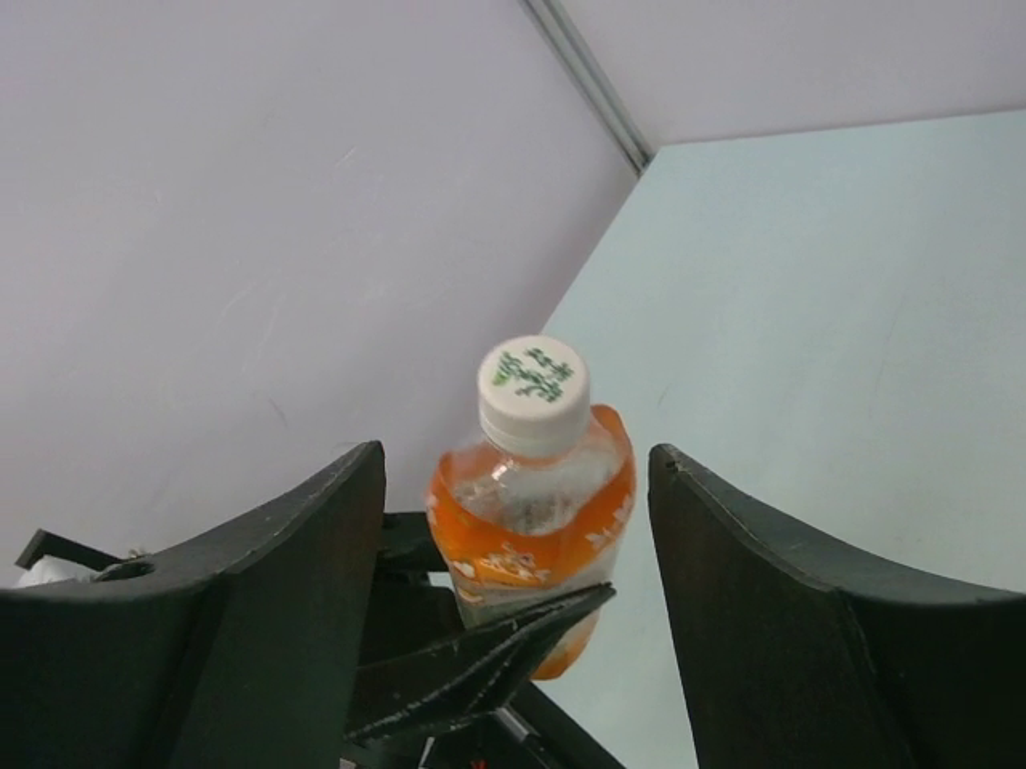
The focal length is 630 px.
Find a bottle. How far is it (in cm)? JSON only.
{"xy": [529, 503], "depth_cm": 18.1}
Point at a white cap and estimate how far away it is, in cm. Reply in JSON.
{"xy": [533, 380], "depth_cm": 16.1}
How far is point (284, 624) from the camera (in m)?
0.087
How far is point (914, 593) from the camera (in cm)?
6.4
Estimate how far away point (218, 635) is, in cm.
6.9
